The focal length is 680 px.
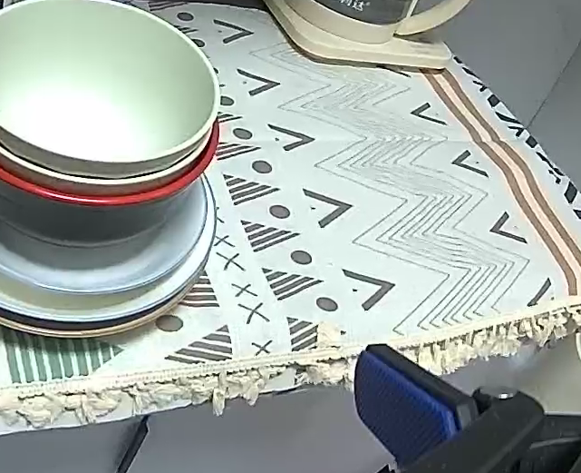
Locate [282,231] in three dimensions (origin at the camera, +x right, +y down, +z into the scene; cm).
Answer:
(-0.6, -0.4, 52.9)

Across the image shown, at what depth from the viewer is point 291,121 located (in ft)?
2.067

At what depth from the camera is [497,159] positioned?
724 mm

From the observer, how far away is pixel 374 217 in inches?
22.97

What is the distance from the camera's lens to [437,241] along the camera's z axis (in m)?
0.592

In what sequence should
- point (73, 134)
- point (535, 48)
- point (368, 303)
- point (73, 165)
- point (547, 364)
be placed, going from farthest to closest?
point (535, 48) → point (547, 364) → point (368, 303) → point (73, 134) → point (73, 165)

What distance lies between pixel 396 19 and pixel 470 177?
0.667ft

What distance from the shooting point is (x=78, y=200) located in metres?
0.335

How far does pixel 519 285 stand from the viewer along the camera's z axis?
0.598 metres

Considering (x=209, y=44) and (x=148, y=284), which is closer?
(x=148, y=284)

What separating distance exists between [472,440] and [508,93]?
1.329 m

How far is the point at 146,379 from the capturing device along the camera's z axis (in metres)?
0.405

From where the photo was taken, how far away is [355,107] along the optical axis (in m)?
0.689

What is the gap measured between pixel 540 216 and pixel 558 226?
25 mm

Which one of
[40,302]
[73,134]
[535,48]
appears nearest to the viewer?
[40,302]

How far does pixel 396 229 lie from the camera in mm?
582

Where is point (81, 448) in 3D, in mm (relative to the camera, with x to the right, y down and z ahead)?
(-163, 175, 510)

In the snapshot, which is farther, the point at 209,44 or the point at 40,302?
the point at 209,44

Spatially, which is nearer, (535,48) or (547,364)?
(547,364)

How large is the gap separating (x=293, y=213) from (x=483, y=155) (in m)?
0.281

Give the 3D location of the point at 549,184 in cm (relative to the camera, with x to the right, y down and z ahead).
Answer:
(29.8, -5.3, 72.6)

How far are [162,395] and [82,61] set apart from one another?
0.736ft

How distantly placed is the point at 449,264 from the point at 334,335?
0.153 metres
